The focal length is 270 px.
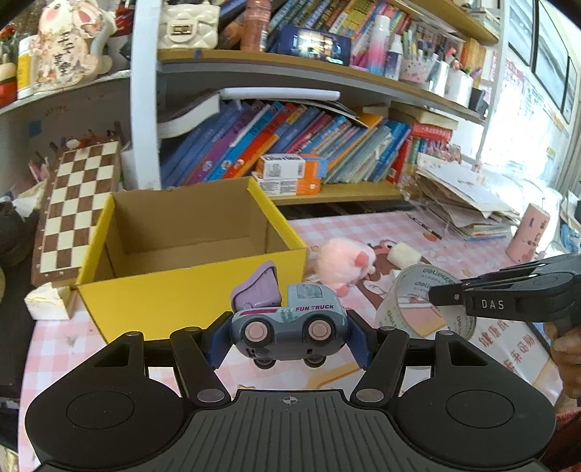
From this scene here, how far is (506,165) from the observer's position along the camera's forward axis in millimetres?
1321

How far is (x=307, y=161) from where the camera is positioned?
1.781ft

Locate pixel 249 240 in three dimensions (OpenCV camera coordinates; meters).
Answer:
(-0.077, -0.019, 0.490)

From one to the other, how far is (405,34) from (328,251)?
1.898 ft

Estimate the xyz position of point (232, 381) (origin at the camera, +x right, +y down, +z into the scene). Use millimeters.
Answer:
(-64, 143, 267)

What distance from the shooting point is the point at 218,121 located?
1.581 ft

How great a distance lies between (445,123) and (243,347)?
2.902 feet

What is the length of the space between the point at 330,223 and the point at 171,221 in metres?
0.326

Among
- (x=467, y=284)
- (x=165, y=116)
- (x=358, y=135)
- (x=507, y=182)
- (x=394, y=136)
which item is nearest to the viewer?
(x=467, y=284)

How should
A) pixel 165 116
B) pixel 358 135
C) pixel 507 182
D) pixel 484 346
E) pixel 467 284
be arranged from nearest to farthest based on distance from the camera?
1. pixel 467 284
2. pixel 484 346
3. pixel 165 116
4. pixel 358 135
5. pixel 507 182

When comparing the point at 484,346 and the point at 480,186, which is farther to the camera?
the point at 480,186

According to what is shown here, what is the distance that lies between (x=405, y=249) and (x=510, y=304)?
35.9cm

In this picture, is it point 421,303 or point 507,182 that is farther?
point 507,182

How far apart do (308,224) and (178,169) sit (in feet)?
0.970

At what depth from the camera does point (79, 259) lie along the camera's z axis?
306 millimetres

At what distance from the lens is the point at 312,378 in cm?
28.2

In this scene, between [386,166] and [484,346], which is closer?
[484,346]

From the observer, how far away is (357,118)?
64.1 centimetres

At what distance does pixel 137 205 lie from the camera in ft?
1.226

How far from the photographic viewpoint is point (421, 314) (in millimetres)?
381

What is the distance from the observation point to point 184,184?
52.2 cm

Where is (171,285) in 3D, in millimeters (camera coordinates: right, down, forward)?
(-114, 33, 238)

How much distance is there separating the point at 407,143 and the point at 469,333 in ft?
2.112
